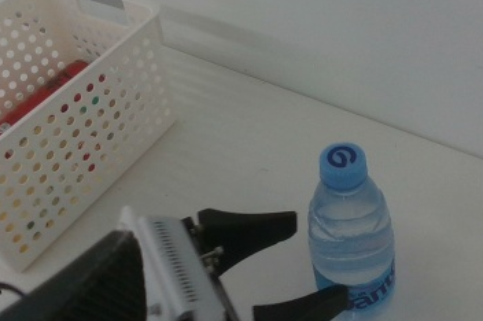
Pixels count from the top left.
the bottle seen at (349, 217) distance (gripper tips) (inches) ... 11.8
